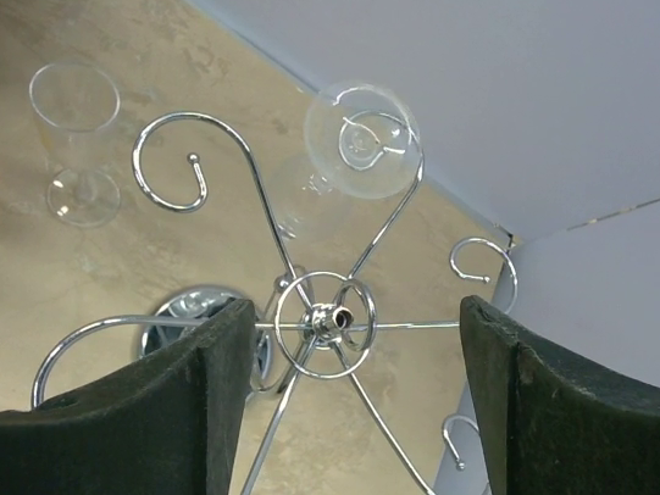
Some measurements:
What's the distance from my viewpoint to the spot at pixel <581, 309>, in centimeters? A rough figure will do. 61 centimetres
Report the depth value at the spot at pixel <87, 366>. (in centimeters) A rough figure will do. 48 centimetres
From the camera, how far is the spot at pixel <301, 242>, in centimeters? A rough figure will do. 61 centimetres
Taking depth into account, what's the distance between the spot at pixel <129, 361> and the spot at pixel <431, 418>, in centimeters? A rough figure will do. 38 centimetres
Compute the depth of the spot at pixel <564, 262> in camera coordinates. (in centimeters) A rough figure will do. 69 centimetres
